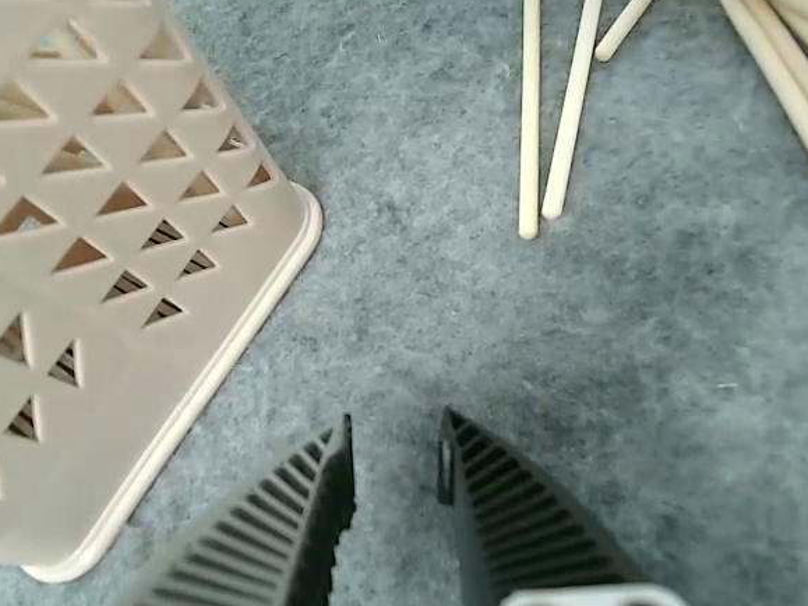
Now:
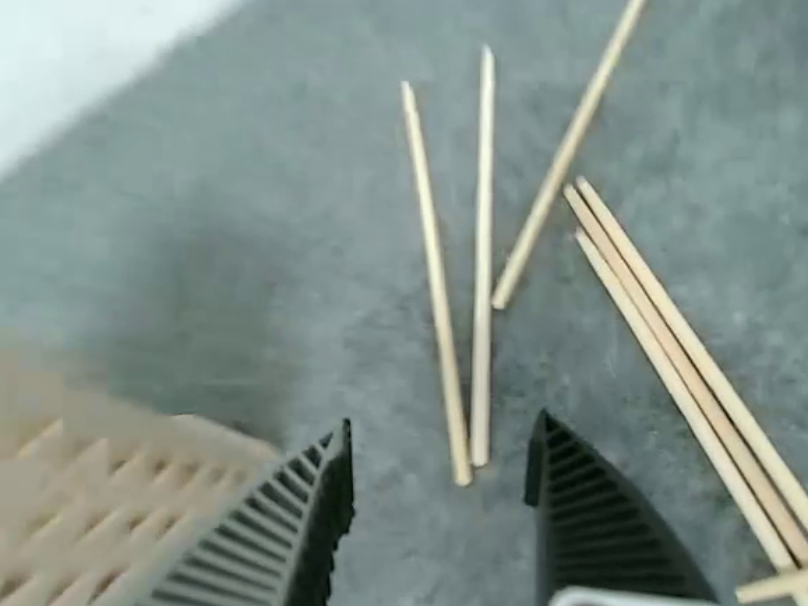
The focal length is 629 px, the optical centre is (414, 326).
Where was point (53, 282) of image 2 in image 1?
hidden
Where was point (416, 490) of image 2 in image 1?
[465, 244]
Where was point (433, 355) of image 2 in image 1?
[512, 106]
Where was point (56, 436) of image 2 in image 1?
out of view
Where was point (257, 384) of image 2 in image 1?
[300, 127]
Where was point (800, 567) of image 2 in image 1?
out of view
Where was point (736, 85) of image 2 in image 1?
out of view
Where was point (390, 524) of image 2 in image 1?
[426, 276]
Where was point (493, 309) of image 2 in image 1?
[595, 61]
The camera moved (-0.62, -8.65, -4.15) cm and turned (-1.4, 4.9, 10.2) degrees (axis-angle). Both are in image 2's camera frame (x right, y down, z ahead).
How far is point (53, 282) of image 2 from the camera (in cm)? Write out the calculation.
In image 1: hidden, so can't triangulate
Depth by eye: about 29.8 cm
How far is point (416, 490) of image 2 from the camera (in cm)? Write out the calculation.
In image 1: (465, 244)
Lens distortion: small
Without the rotation = (465, 244) rotated by (1.4, -4.9, -10.2) degrees = (395, 226)
Parallax in y = 226 - 490 = -264 px
Pixels from centre = 226 - 326 = -100 px
Depth = (focal length * move down - pixels from centre * move ahead) / parallax = (629 * (-8.65) - (-100) * (-4.15)) / (-264) = (-5440.85 - 415) / (-264) = -5855.85 / (-264) = 22.2 cm
